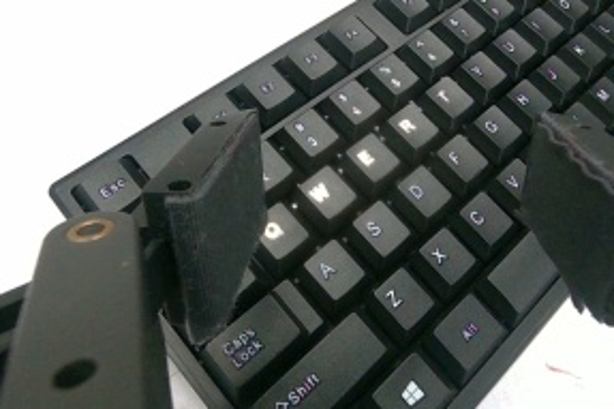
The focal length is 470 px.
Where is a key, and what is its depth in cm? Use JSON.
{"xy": [304, 397], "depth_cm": 11.8}
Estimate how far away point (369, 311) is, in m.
0.133
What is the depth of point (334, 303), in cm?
12.9
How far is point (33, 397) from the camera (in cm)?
4.8
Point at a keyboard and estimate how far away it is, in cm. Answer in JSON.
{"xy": [403, 290], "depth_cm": 13.3}
